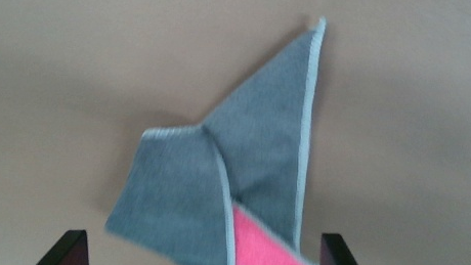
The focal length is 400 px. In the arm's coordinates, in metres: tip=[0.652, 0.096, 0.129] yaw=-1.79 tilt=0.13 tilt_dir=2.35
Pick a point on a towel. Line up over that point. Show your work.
Towel: pixel (212, 199)
Going straight down, the gripper lands at: (229, 141)
Error right in the image ≈ -0.012 m
Error up in the image ≈ -0.039 m
Image right, in the arm's axes = (cos(yaw), sin(yaw)) = (cos(-1.79), sin(-1.79)) = (-0.217, -0.976)
Image up, in the arm's axes = (-sin(yaw), cos(yaw)) = (0.976, -0.217)
Move = error right × image right + error up × image up = -0.012 × (-0.217, -0.976) + (-0.039) × (0.976, -0.217) = (-0.035, 0.020) m
New position = tip + move = (0.652, 0.096) + (-0.035, 0.020) = (0.617, 0.116) m
Length of the move = √((-0.035)² + 0.020²) = 0.040 m
Already lined up (within 0.02 m)? 0.040 ≥ 0.02, so no
